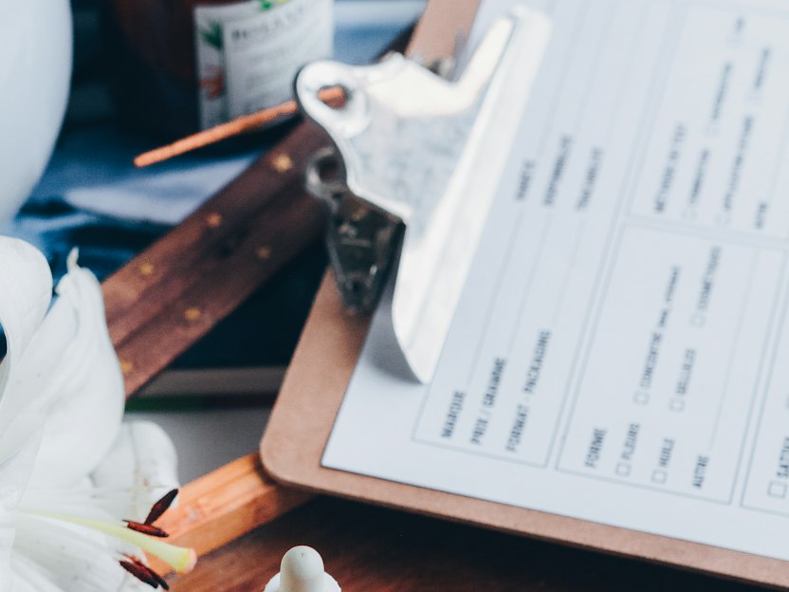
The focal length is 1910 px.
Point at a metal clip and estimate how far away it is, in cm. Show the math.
Location: (418, 171)
Opposite edges: (410, 370), (501, 17)
Size in the image = sqrt((501 - 410)**2 + (370 - 17)**2) = 365 px
True size ~ 9.9 cm
Distance = focal length * true size / size in the image = 1910 * 9.9 / 365 = 51.8 cm
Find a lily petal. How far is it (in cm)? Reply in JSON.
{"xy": [11, 306], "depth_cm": 41.7}
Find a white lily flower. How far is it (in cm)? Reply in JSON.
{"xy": [45, 511], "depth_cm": 45.6}
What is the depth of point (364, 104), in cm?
51.8
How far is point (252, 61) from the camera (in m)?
0.540
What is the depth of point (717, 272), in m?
0.516
